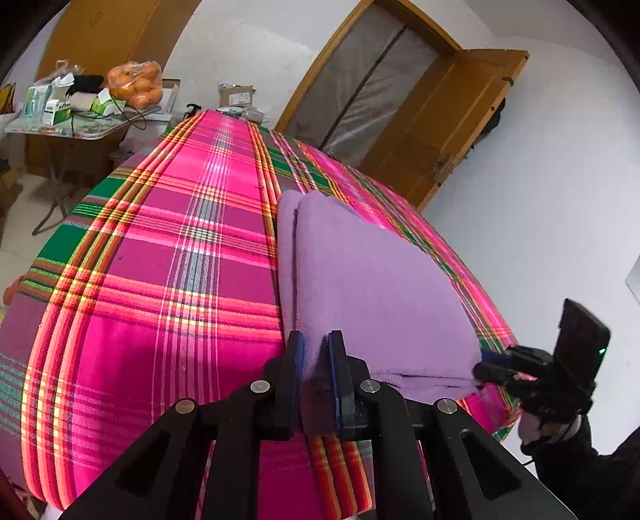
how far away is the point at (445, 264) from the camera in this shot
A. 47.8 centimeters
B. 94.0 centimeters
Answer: A
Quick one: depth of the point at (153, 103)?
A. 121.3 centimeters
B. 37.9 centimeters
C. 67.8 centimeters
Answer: C
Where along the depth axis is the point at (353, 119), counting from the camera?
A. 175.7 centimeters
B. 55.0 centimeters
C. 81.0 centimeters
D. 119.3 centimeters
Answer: A
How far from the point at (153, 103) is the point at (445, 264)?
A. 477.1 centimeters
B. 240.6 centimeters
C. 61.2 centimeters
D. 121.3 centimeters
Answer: D
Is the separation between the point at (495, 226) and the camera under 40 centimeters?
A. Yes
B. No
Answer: B
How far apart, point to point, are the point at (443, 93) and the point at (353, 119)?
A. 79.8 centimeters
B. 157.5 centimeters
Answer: A
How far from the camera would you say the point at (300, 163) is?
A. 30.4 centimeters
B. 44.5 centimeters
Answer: B
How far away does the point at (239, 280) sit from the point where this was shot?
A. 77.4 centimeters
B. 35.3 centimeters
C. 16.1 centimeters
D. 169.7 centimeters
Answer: C
